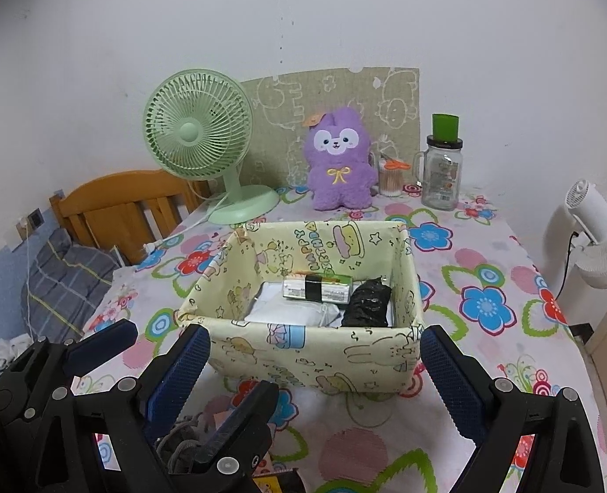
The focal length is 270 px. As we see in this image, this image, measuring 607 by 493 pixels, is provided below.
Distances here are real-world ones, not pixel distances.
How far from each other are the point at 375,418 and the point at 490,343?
152 mm

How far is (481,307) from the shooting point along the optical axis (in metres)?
0.276

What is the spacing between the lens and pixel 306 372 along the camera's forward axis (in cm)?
20.6

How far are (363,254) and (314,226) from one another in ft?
0.210

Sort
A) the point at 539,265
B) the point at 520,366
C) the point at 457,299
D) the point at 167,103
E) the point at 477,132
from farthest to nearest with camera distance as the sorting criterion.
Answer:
the point at 539,265
the point at 477,132
the point at 167,103
the point at 457,299
the point at 520,366

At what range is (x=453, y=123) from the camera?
39.5 centimetres

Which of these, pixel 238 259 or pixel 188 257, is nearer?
pixel 238 259

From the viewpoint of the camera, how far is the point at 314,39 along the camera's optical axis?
46.2 cm

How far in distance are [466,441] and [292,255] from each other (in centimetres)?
27.6

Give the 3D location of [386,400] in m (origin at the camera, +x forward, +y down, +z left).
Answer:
(0.211, 0.142, -0.076)

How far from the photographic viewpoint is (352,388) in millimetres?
212

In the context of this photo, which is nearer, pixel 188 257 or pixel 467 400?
pixel 467 400

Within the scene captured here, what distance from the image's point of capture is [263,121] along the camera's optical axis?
1.949ft

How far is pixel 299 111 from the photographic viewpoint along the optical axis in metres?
0.566

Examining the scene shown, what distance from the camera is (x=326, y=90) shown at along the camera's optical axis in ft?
1.728

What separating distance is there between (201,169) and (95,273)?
2.278ft

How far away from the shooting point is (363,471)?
0.158m

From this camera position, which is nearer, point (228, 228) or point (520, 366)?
point (520, 366)

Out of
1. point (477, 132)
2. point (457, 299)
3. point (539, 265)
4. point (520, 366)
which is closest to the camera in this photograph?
point (520, 366)

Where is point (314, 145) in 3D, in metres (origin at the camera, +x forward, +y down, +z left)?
(0.521, -0.205, -0.021)

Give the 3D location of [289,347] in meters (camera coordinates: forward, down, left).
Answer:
(0.185, 0.073, 0.010)

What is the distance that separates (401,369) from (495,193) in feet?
1.981

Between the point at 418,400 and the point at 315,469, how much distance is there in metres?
0.112
